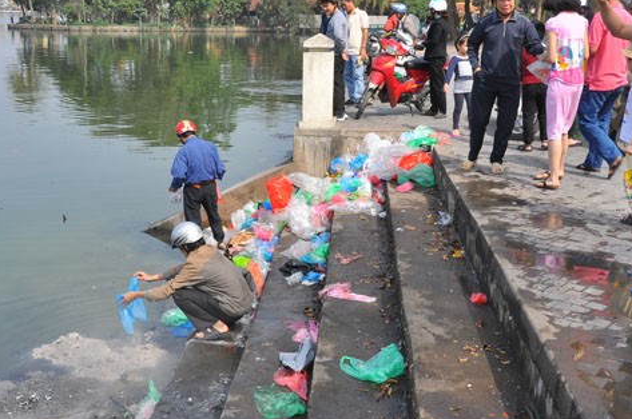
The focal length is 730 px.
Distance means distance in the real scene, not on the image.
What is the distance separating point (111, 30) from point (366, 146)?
66.8m

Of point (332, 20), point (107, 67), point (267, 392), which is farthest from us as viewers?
point (107, 67)

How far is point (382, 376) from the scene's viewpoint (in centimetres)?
350

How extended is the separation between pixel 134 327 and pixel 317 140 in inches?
148

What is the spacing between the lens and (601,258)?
4.12 metres

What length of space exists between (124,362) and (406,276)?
2.41 metres

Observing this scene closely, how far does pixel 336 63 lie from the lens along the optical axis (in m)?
9.91

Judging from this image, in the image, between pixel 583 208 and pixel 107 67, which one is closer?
pixel 583 208

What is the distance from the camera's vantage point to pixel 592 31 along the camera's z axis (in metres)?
5.82

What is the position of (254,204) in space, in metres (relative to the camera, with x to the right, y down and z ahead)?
(-0.72, -0.06, 8.57)

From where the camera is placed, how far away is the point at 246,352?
174 inches

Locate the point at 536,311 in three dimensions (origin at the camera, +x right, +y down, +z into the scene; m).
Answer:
(1.00, 0.46, 3.29)

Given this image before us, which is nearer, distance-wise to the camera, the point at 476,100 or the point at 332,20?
the point at 476,100

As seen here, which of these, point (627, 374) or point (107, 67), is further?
point (107, 67)

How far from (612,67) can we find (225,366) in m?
3.85

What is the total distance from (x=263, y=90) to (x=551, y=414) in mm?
18944

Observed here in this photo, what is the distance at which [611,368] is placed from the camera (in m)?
2.81

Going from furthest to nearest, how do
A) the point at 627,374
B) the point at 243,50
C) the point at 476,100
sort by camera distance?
the point at 243,50 > the point at 476,100 > the point at 627,374

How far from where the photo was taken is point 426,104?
1099 centimetres

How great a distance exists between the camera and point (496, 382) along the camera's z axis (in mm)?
3197

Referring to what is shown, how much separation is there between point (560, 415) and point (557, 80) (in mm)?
3452

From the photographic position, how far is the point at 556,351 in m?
2.91

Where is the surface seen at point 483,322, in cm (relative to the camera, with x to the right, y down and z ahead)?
(88, 59, 383)
